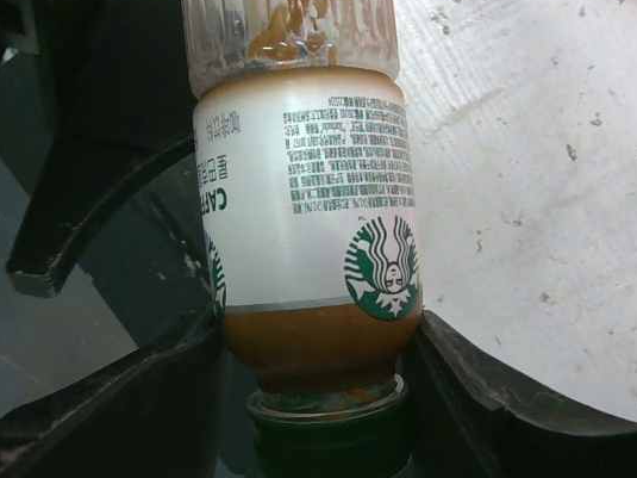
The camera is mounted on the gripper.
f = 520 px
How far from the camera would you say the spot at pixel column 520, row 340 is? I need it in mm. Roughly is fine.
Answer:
347
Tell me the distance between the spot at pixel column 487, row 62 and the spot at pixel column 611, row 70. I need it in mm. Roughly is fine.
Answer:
75
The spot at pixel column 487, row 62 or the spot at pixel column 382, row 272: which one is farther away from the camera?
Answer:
spot at pixel column 487, row 62
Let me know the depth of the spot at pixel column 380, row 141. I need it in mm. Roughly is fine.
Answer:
111
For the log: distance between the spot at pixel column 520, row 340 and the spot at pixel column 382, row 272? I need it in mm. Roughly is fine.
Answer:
276
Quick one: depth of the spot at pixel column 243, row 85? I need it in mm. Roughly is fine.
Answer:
109
